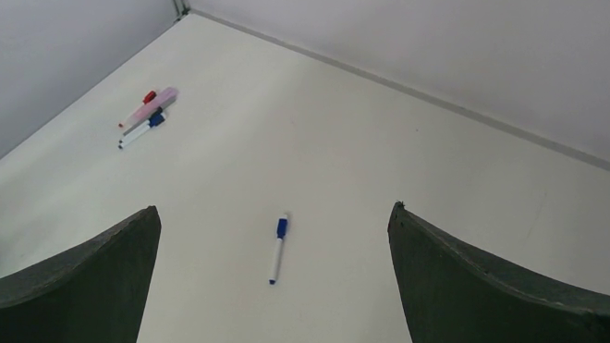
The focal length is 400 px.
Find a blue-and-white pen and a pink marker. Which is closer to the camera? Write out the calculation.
Blue-and-white pen: pixel (285, 217), depth ≈ 64.3 cm
Pink marker: pixel (167, 94), depth ≈ 83.4 cm
Comparison: 64.3 < 83.4
Answer: blue-and-white pen
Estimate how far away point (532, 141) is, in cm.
67.8
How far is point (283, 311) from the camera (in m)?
0.56
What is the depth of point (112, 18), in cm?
92.5
